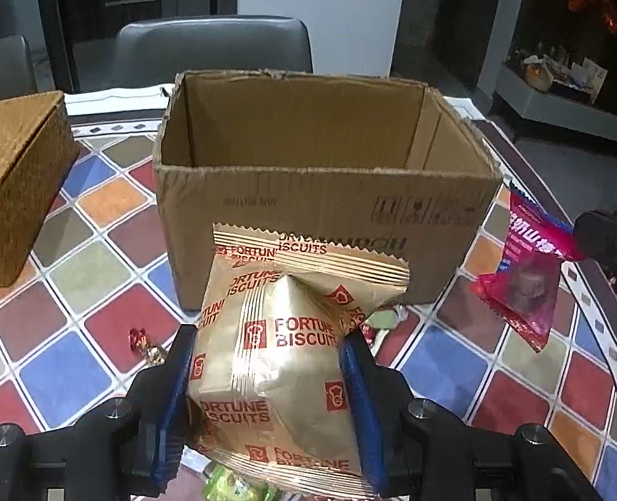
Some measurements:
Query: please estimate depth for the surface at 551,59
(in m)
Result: about 1.86 m
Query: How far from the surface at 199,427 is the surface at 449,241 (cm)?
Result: about 24 cm
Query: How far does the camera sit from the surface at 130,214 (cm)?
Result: about 39 cm
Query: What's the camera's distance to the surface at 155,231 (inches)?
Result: about 15 in
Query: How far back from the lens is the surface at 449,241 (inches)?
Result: about 11 in
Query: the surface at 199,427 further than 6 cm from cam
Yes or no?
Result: yes
